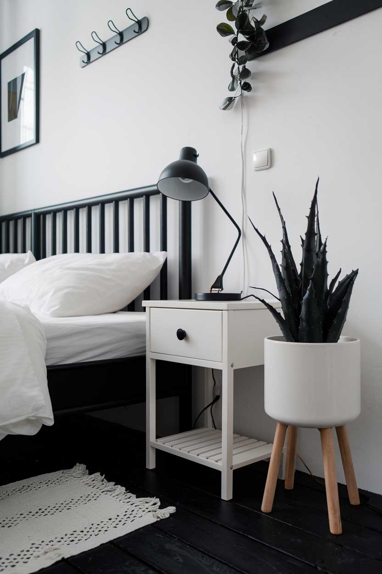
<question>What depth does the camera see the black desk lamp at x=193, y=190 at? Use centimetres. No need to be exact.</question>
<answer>249 centimetres.</answer>
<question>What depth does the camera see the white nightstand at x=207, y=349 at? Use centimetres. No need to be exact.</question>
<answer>217 centimetres.</answer>
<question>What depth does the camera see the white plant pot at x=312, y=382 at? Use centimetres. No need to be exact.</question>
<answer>193 centimetres.</answer>
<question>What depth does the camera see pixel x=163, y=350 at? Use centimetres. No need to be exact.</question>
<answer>230 centimetres.</answer>
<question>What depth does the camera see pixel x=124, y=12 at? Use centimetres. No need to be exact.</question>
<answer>299 centimetres.</answer>
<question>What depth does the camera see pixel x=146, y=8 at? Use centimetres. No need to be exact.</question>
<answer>288 centimetres.</answer>
